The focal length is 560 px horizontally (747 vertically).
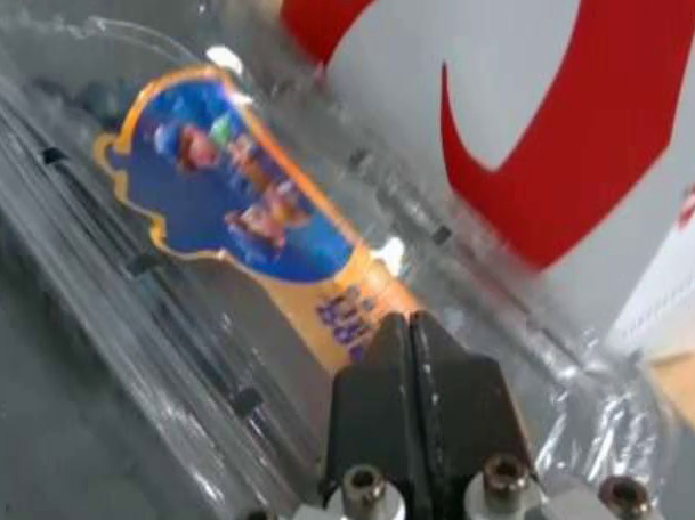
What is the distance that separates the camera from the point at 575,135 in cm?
25.5

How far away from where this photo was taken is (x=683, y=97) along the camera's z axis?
224 millimetres

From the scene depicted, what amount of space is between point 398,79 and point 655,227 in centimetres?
16.4

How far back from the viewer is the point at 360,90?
1.222ft

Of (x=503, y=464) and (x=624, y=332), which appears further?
(x=624, y=332)

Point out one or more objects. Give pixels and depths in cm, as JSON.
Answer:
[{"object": "bag", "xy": [614, 62], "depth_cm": 24.3}]

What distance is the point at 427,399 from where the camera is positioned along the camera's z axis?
0.118 metres

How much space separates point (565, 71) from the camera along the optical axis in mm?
259

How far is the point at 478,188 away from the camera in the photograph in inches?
11.69

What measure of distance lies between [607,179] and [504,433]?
0.558ft

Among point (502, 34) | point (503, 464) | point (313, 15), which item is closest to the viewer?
point (503, 464)

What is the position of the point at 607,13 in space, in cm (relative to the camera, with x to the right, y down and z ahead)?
(11.4, -8.1, 24.4)

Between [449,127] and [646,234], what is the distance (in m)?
0.115

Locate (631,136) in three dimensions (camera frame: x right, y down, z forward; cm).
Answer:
(12.3, -4.0, 23.8)

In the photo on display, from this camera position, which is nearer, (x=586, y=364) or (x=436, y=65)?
(x=586, y=364)

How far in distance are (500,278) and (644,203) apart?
2.59 inches

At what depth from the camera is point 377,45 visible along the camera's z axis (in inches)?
13.96

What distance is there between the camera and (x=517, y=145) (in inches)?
10.92
